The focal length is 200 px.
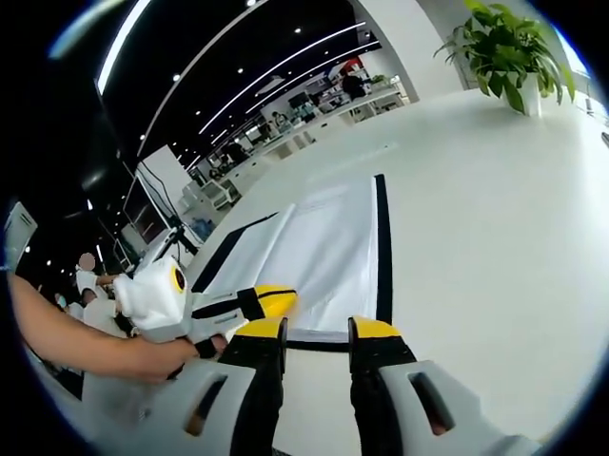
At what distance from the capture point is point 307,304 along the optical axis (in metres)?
0.21

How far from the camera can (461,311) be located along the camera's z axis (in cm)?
12.3

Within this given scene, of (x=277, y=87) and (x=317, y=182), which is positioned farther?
(x=277, y=87)

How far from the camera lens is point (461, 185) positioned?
8.78 inches

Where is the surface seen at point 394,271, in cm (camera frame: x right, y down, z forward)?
(8.5, 4.1, 19.5)

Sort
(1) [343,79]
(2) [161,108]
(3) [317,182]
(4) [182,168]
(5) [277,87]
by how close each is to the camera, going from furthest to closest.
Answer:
(5) [277,87], (4) [182,168], (1) [343,79], (2) [161,108], (3) [317,182]

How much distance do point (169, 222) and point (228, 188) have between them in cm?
283.1

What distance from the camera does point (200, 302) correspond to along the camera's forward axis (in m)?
0.20

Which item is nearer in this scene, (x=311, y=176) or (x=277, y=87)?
(x=311, y=176)

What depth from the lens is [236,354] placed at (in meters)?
0.07

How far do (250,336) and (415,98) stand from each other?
3.01 metres

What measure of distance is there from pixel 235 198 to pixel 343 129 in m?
2.64

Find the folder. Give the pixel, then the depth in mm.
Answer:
[383, 237], 239 mm

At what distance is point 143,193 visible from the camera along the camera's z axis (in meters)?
0.49

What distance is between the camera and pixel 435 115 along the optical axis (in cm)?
49.2

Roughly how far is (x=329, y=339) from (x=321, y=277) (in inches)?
3.07

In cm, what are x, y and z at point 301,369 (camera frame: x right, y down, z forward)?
(-1.1, 13.2, 16.1)

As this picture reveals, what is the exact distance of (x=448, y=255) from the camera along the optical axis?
169 mm
